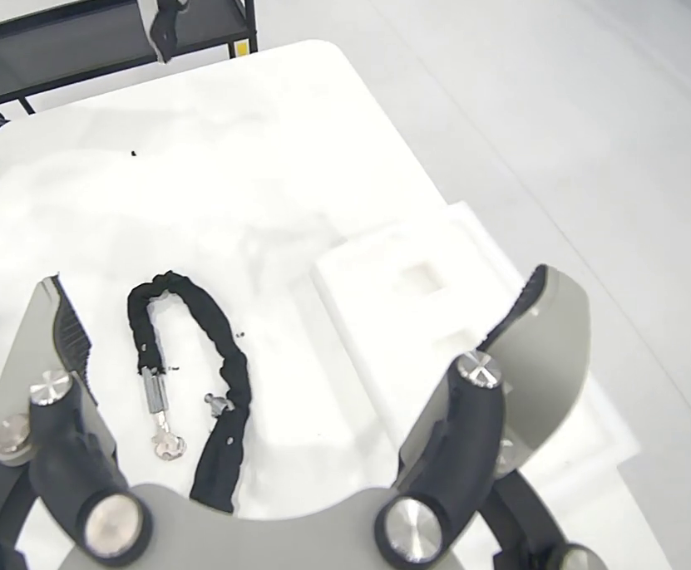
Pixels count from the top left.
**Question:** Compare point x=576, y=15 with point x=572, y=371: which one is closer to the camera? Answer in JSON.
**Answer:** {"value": "point x=572, y=371"}

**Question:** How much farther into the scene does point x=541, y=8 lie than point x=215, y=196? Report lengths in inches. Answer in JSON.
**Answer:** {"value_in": 48.6}

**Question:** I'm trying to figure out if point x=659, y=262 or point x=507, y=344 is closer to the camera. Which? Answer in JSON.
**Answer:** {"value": "point x=507, y=344"}

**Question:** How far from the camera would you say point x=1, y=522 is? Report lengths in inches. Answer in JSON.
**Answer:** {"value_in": 2.5}

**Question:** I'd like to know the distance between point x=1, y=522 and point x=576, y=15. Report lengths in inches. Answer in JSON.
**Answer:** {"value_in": 92.8}

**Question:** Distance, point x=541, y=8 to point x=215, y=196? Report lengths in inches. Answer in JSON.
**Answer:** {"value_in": 77.1}

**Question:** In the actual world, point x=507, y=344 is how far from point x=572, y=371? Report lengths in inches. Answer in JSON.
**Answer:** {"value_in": 0.5}

